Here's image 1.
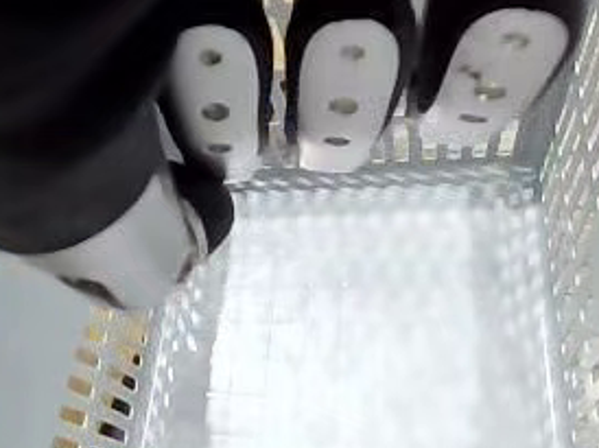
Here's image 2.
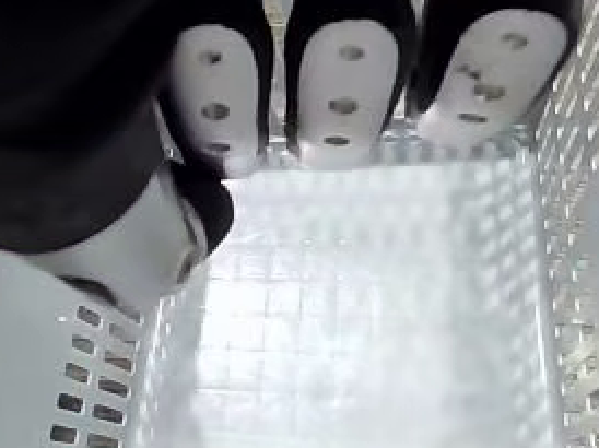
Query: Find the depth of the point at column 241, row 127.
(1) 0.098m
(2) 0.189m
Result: 1
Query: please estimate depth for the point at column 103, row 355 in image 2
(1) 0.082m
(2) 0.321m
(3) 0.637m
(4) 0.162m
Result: 2
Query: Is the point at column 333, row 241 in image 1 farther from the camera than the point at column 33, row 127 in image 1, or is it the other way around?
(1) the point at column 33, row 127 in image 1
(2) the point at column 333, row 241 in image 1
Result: 2
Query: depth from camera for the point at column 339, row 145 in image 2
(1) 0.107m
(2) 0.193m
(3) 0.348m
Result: 1
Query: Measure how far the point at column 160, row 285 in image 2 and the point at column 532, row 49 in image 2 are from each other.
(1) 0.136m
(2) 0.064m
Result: 2
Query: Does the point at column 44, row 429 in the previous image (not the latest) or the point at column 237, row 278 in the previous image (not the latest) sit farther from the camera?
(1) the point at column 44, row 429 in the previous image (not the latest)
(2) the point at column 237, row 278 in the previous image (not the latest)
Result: 2
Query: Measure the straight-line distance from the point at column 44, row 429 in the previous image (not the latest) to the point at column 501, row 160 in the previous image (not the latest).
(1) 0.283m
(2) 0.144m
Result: 1
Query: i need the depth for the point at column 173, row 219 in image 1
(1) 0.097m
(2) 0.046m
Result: 1
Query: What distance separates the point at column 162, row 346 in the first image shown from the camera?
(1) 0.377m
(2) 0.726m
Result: 1
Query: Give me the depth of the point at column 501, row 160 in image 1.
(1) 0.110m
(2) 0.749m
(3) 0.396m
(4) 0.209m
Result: 3
